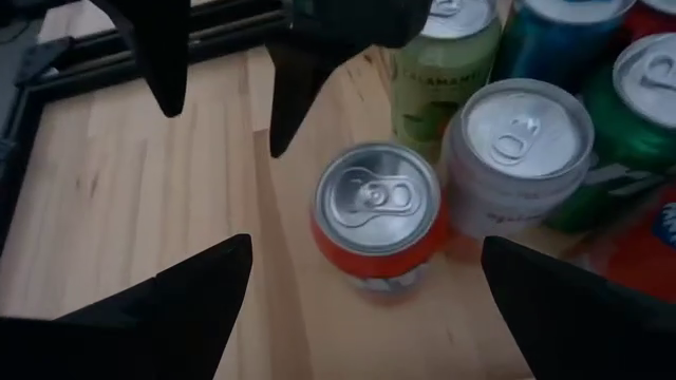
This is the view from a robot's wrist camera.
Query: Nudge the blue can at 560,31 a little leftward in the picture: are the silver-topped can at 378,228 and the blue can at 560,31 then closer together or further apart?
Result: closer together
Query: Rotate the picture 90 degrees clockwise: which edge, top or bottom, is the blue can at 560,31 now closer to?
Result: bottom
Query: Reading the photo right to left like a line of Arabic text, do you come to the white can at 520,133 after or before the photo's centre?
Result: before
Query: If a scanner swept across the photo starting from its right edge, which would it reach first, the white can at 520,133 or the silver-topped can at 378,228?
Result: the white can
